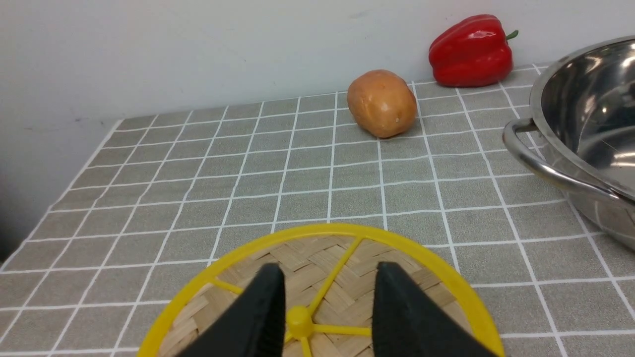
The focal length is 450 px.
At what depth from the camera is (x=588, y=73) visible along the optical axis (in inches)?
15.14

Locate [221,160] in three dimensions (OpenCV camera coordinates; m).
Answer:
(-0.102, -0.024, 0.468)

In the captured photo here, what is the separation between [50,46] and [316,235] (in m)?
0.418

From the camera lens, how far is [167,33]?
515 mm

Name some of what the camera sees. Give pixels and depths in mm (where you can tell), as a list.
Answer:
- lid [421, 277]
- central knob [299, 318]: 251 mm

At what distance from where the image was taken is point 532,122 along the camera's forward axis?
0.316 metres

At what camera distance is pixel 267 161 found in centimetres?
45.3

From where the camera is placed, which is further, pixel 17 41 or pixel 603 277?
pixel 17 41

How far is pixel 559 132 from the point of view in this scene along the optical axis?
1.200 feet

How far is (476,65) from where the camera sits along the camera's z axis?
48.0 centimetres

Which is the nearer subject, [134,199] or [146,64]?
[134,199]

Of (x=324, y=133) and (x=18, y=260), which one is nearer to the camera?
(x=18, y=260)

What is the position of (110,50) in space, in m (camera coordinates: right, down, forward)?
(-0.245, -0.157, 0.528)

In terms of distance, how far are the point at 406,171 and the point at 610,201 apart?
17.8 cm

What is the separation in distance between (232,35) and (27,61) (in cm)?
25.3

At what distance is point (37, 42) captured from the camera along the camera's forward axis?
0.524 meters

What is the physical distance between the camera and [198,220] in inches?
15.62

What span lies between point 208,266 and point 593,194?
0.266 metres
